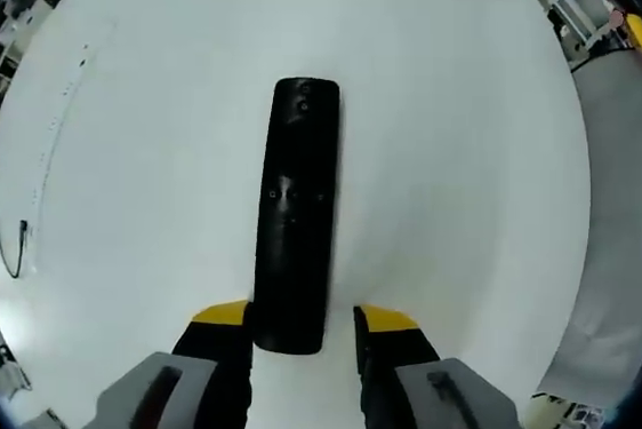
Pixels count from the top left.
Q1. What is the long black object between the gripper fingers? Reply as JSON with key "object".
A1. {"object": "remote control"}

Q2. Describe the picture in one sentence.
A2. A gripper with yellow-and-black fingertips is positioned around one end of a long black remote control lying on a white table.

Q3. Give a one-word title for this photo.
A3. Remote

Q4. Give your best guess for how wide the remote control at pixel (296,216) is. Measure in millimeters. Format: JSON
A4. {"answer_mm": 34}

